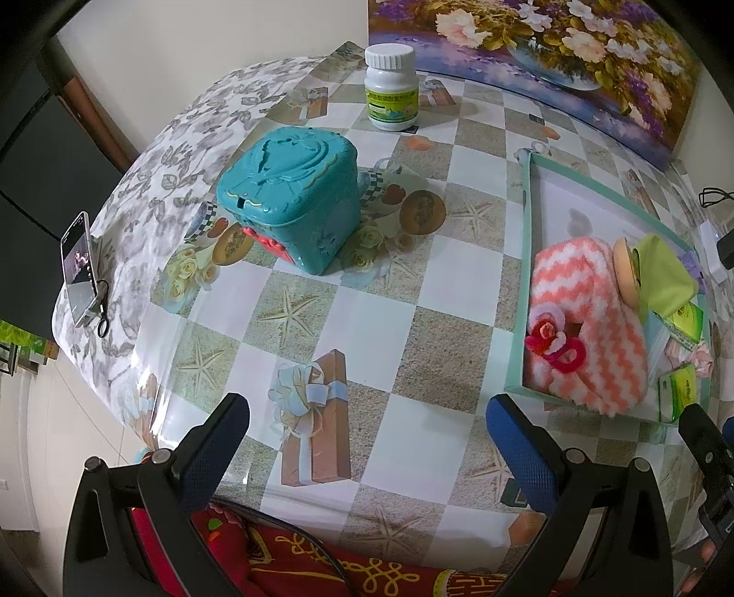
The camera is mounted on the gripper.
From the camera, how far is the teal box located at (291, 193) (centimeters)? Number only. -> 14.3
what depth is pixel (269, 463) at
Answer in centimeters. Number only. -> 17.6
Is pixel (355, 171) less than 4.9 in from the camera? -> no
